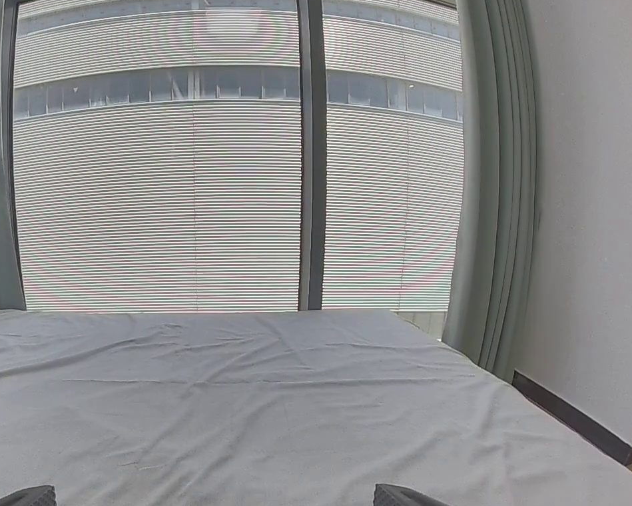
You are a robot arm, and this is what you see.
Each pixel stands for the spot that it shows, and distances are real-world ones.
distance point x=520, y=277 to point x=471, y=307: 0.3 meters.
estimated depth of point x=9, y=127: 1.2 meters.
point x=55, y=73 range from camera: 1.3 meters.
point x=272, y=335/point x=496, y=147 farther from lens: Point x=496, y=147.
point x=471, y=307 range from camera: 1.6 meters.
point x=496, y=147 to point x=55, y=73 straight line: 2.1 meters.
